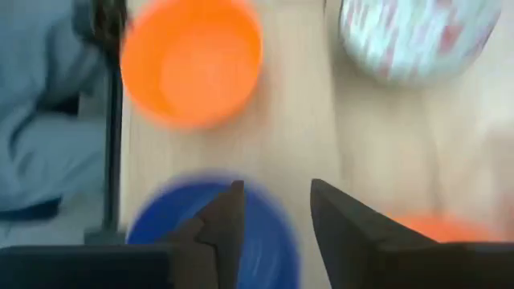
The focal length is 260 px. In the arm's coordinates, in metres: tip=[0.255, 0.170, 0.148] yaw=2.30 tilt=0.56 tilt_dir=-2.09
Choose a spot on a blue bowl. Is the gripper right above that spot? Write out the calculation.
Blue bowl: pixel (262, 238)
Going straight down, the gripper lands at: (295, 189)
Gap right in the picture ≈ -0.025 m
Gap up in the picture ≈ -0.039 m
Picture right, in the arm's axes = (cos(yaw), sin(yaw)) = (cos(2.30), sin(2.30)) = (-0.666, 0.746)
Picture up, in the arm's axes = (-sin(yaw), cos(yaw)) = (-0.746, -0.666)
Move = gap right · picture right + gap up · picture up = -0.025 · (-0.666, 0.746) + (-0.039) · (-0.746, -0.666) = (0.046, 0.007) m
New position = tip + move = (0.255, 0.170) + (0.046, 0.007) = (0.301, 0.177) m
Distance to move = √(0.046² + 0.007²) = 0.047 m
Lined up (within 0.02 m)? 0.047 ≥ 0.02, so no
